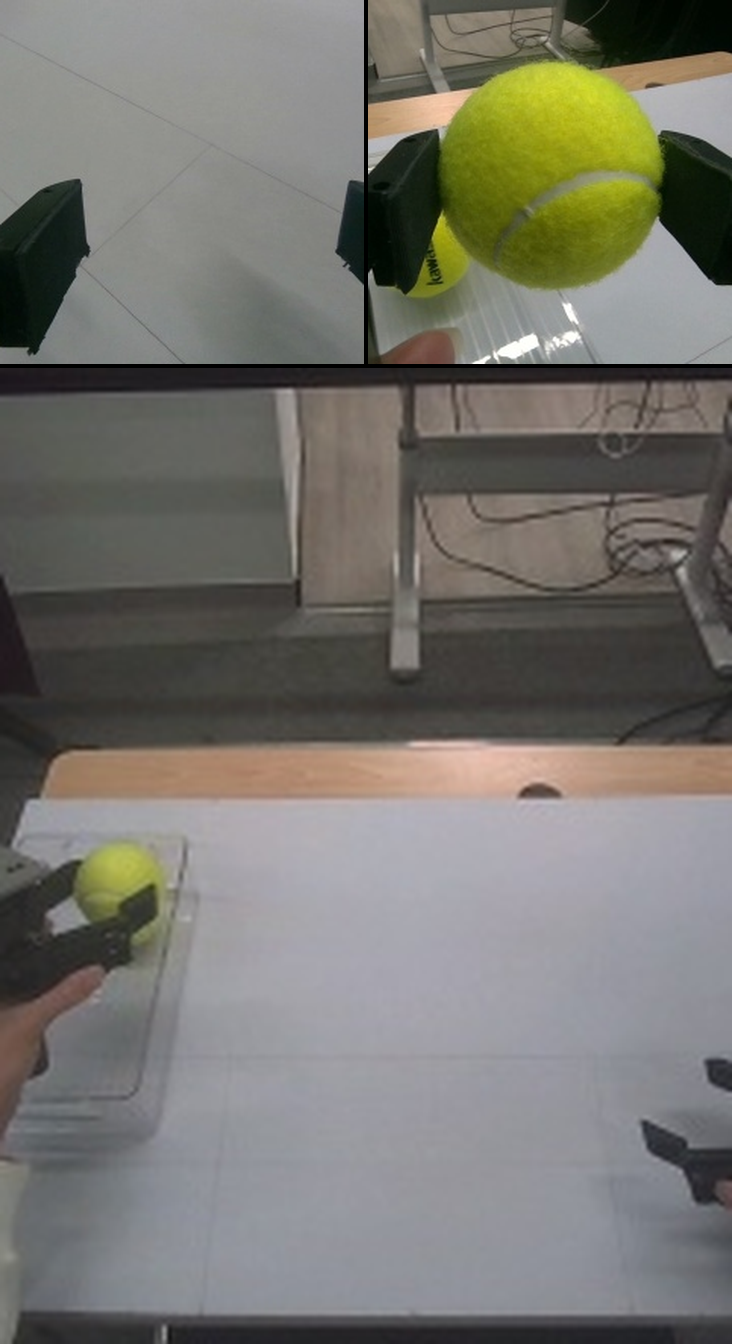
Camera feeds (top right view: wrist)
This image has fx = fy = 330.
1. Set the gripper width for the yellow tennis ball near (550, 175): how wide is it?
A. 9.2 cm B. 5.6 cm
B.
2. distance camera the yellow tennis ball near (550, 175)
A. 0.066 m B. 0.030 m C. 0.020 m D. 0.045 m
A.
